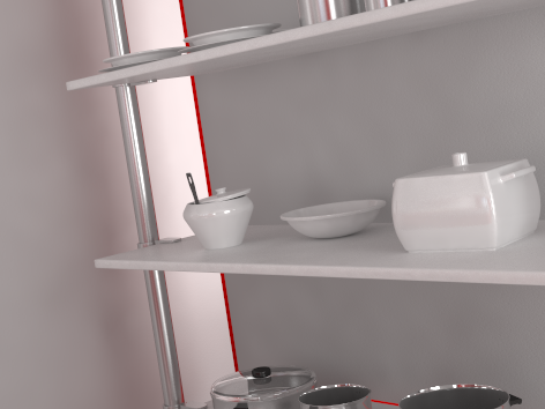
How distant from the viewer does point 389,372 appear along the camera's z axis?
2.94m

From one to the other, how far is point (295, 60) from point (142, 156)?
543 millimetres

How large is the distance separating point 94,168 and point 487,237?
1766 mm

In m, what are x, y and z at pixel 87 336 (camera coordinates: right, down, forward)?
(-0.63, 0.45, 3.48)

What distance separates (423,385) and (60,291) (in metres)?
1.27

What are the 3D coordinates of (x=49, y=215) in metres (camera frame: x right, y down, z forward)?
(-0.75, 0.04, 3.39)

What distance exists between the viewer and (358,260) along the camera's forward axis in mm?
2229

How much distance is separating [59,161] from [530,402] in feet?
5.58

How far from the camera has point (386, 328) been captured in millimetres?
2916

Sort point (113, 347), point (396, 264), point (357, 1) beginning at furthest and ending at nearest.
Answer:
point (113, 347), point (357, 1), point (396, 264)

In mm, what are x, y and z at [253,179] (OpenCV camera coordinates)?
(-61, -78, 3211)

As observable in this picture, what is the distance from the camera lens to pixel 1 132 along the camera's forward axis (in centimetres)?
328

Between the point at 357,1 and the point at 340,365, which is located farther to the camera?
the point at 340,365

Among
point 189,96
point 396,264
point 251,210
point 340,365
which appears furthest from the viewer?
point 189,96

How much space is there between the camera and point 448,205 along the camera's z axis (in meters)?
2.14

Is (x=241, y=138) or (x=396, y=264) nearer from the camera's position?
(x=396, y=264)

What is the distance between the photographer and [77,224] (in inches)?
136

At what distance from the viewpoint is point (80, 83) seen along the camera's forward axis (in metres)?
2.79

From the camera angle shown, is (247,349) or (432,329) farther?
(247,349)

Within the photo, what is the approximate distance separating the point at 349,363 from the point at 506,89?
3.21ft

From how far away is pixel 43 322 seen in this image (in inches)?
132

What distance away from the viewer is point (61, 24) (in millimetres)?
3442

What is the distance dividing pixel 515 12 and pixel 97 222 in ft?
5.48
